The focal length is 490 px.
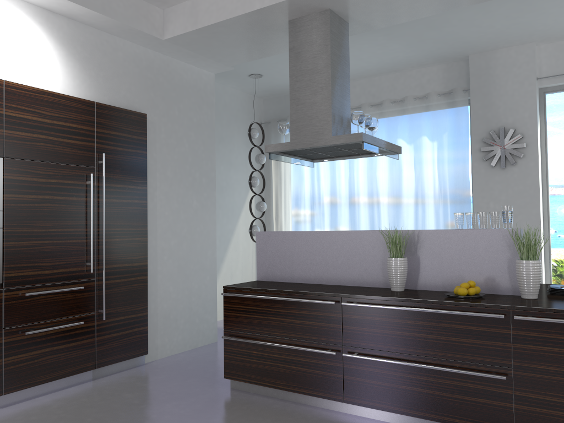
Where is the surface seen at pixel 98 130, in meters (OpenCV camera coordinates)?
(-1.67, -0.74, 4.44)

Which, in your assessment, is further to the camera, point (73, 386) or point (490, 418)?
point (73, 386)

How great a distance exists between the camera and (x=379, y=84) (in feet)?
23.2

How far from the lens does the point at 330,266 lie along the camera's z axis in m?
4.05

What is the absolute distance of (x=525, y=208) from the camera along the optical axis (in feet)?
19.2

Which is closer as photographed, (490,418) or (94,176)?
(490,418)

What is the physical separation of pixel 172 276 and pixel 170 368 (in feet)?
3.23

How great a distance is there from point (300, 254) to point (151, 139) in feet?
6.72

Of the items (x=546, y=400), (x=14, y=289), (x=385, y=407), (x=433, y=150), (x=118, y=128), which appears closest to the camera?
(x=546, y=400)

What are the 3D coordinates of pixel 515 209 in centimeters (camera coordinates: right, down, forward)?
(282, -2, 590)

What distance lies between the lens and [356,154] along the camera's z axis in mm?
4792

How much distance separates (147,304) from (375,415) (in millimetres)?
2520

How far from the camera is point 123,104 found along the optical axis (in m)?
4.75

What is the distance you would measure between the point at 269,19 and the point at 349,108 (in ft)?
3.53

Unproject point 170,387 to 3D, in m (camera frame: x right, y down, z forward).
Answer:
(-0.94, 1.48, 4.12)

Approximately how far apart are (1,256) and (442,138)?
17.2 feet

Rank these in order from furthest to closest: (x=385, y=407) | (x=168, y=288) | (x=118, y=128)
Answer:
(x=168, y=288) > (x=118, y=128) > (x=385, y=407)

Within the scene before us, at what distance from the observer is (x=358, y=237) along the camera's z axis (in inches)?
154

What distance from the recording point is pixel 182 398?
384 cm

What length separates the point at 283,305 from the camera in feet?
12.3

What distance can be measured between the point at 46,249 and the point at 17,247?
24 cm

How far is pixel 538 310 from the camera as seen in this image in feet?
9.11
